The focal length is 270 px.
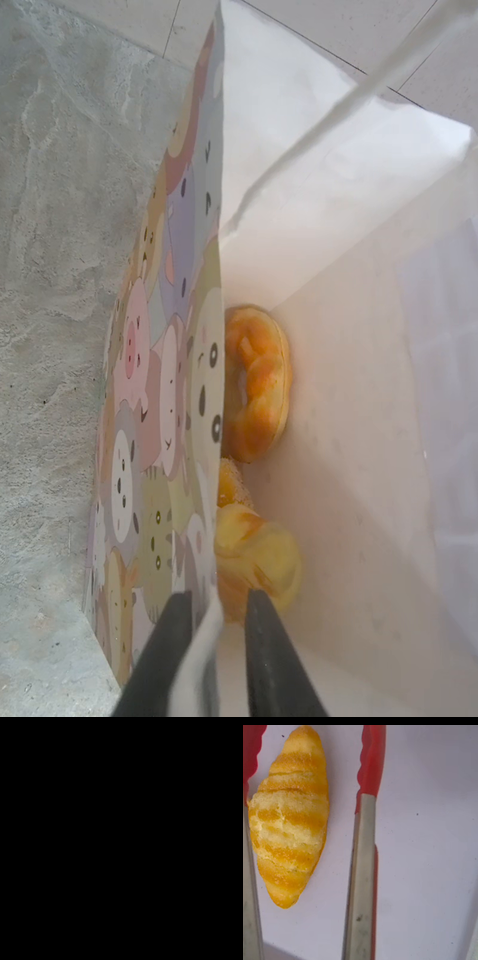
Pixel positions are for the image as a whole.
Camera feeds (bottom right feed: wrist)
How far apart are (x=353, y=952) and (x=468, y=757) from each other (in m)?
0.179

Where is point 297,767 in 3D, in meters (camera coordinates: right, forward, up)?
(-0.050, 0.201, 0.054)

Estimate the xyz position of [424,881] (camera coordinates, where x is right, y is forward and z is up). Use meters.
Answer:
(0.047, 0.227, -0.028)

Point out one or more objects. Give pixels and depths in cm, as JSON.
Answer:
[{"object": "pointed loaf", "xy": [291, 822], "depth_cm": 19.2}]

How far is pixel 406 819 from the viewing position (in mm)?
228

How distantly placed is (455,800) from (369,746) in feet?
0.381

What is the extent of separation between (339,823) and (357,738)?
0.228ft

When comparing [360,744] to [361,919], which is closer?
[361,919]

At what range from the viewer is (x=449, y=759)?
0.223m

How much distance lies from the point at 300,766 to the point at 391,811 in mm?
81

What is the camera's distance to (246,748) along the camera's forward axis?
126 mm

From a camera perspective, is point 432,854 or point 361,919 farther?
point 432,854

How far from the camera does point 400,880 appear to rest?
0.229 m

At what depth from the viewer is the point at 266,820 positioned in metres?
0.194

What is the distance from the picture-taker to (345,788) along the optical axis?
233mm

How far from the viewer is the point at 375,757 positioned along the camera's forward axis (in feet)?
0.414

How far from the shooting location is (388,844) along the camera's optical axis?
0.754 ft
